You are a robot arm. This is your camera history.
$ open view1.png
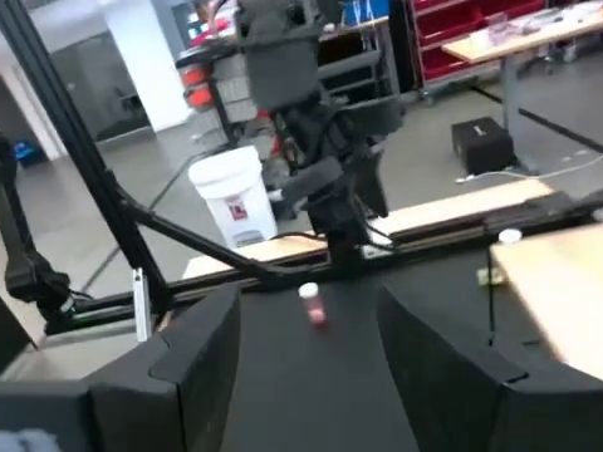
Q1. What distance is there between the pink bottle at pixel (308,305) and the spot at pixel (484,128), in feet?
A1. Approximately 8.7ft.

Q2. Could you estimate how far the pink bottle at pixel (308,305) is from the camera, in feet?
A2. About 2.0ft.

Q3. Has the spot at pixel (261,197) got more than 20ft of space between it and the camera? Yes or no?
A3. No

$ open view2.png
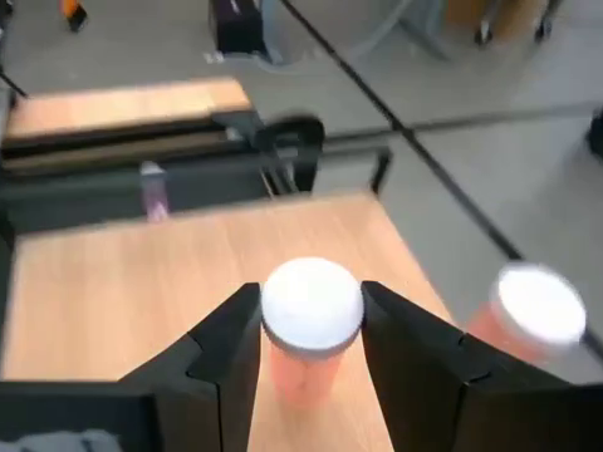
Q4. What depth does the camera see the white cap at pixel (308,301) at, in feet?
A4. The depth is 0.3ft.

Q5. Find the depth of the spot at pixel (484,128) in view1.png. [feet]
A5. Approximately 9.4ft.

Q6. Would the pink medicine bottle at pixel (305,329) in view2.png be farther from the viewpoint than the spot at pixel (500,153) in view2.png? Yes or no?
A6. No

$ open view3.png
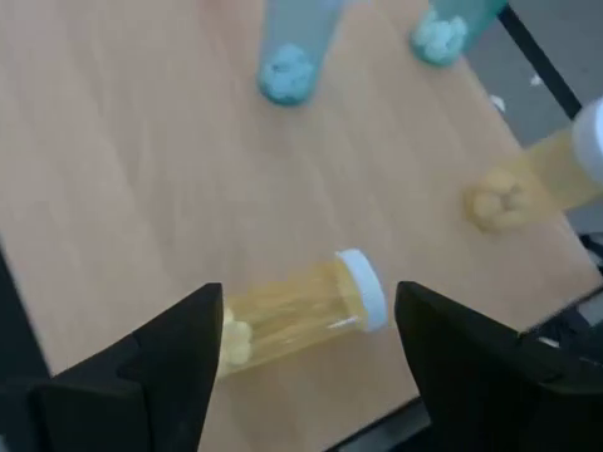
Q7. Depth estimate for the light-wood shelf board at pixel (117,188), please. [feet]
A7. The depth is 0.5ft.

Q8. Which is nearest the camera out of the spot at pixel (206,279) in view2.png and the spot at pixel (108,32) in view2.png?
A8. The spot at pixel (206,279) in view2.png is in front.

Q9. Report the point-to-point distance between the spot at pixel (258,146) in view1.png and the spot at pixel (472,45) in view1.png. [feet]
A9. Roughly 4.7ft in a straight line.

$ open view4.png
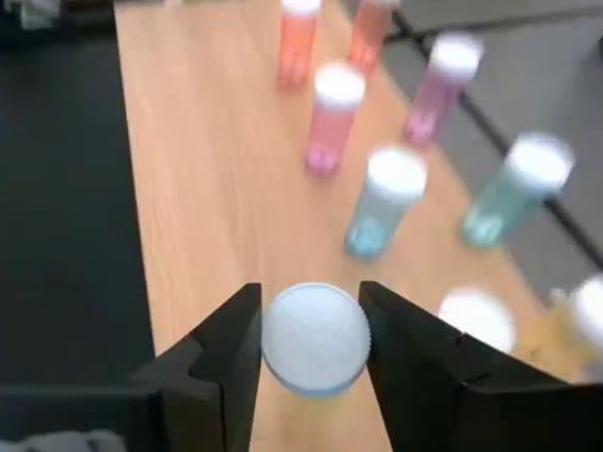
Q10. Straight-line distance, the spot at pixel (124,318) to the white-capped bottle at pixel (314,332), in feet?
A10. About 0.9ft, straight-line.

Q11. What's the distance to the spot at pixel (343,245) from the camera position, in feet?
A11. I'd estimate 0.7ft.

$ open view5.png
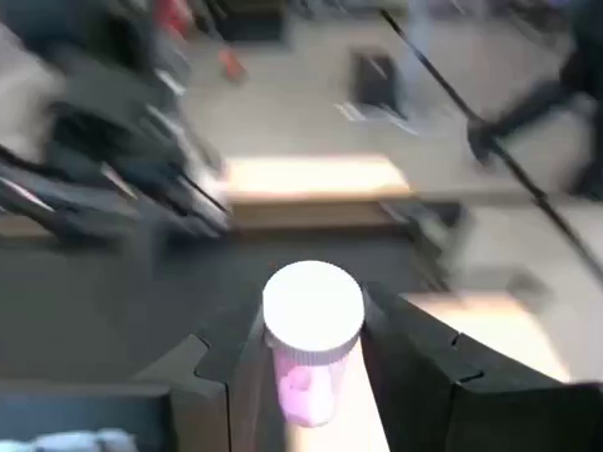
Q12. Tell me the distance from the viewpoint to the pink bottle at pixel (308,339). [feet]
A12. 0.3ft or so.

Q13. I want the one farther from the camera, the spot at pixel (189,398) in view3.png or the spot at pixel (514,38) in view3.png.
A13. Looks like the spot at pixel (514,38) in view3.png.

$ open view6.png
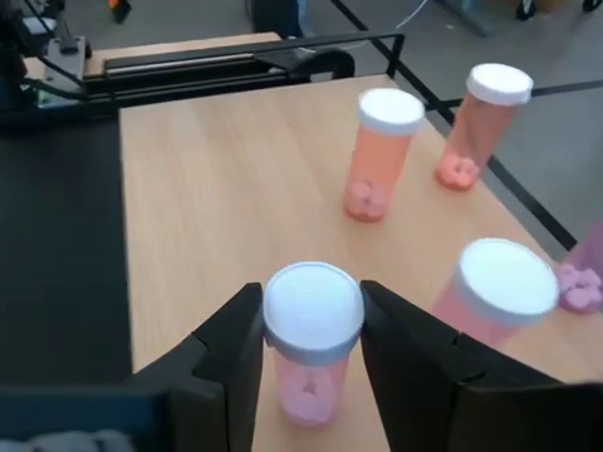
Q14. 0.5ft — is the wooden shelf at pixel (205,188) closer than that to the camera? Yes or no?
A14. No

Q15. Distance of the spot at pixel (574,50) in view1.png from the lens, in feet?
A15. Around 13.8ft.

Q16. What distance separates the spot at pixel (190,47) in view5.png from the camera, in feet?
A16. Close to 11.2ft.

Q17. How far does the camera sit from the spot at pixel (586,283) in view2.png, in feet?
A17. I'd estimate 5.2ft.

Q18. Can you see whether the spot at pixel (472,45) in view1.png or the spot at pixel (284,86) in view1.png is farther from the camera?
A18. That's the spot at pixel (472,45) in view1.png.

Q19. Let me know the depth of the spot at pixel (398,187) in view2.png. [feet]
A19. Approximately 6.0ft.

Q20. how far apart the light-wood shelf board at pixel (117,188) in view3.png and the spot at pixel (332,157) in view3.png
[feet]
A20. Approximately 0.3ft.

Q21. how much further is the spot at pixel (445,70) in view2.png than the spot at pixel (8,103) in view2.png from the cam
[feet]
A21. Something like 7.2ft.

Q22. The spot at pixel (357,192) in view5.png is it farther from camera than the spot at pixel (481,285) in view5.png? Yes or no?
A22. No

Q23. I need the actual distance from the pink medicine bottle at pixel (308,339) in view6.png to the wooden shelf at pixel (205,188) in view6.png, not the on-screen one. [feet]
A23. Around 0.5ft, point to point.

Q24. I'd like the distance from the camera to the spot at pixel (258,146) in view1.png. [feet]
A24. 9.3ft, roughly.

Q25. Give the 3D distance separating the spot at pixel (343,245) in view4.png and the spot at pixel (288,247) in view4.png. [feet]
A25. Estimated: 0.1ft.

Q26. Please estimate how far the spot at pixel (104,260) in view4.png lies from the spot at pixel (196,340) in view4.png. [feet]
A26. Just about 1.1ft.

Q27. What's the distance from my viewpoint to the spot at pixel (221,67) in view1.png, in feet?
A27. That's 8.2ft.

